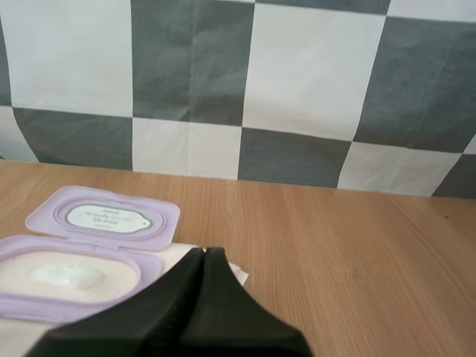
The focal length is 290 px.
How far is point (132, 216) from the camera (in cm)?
25.1
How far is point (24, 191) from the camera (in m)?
0.358
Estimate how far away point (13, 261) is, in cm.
18.3
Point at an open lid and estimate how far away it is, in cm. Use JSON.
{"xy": [104, 216], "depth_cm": 24.3}
